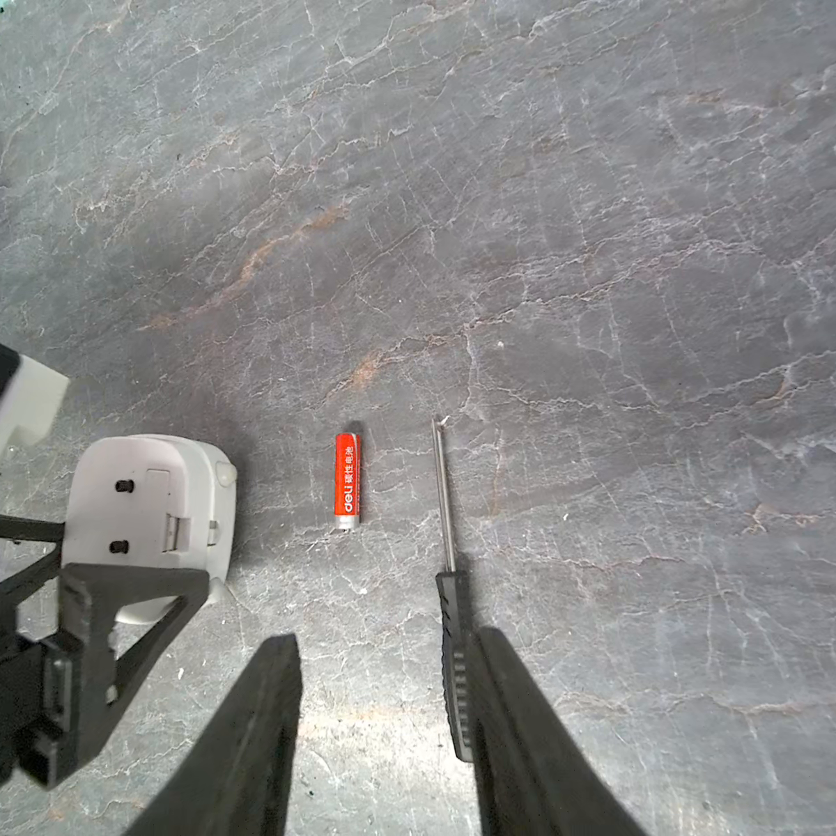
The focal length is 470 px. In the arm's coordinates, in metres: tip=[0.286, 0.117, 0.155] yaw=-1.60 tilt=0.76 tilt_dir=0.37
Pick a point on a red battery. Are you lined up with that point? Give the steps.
Red battery: at (347, 442)
Spot straight below the gripper: (489, 582)
Offset right in the picture ≈ -0.072 m
Offset up in the picture ≈ 0.066 m
Picture right, in the arm's axes = (cos(yaw), sin(yaw)) = (cos(-1.60), sin(-1.60)) = (-0.029, -1.000)
Picture up, in the arm's axes = (-sin(yaw), cos(yaw)) = (1.000, -0.029)
Move = offset right · picture right + offset up · picture up = -0.072 · (-0.029, -1.000) + 0.066 · (1.000, -0.029) = (0.068, 0.070) m
New position = tip + move = (0.286, 0.117) + (0.068, 0.070) = (0.354, 0.187) m
Length of the move = √(0.068² + 0.070²) = 0.098 m
Lined up (within 0.02 m)? 0.098 ≥ 0.02, so no
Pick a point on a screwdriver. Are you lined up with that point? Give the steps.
Screwdriver: at (455, 605)
Spot straight below the gripper: (489, 582)
Offset right in the picture ≈ -0.014 m
Offset up in the picture ≈ -0.008 m
Picture right, in the arm's axes = (cos(yaw), sin(yaw)) = (cos(-1.60), sin(-1.60)) = (-0.029, -1.000)
Picture up, in the arm's axes = (-sin(yaw), cos(yaw)) = (1.000, -0.029)
Move = offset right · picture right + offset up · picture up = -0.014 · (-0.029, -1.000) + (-0.008) · (1.000, -0.029) = (-0.008, 0.014) m
New position = tip + move = (0.286, 0.117) + (-0.008, 0.014) = (0.278, 0.131) m
Length of the move = √((-0.008)² + 0.014²) = 0.016 m
Lined up (within 0.02 m)? 0.016 < 0.02, so yes
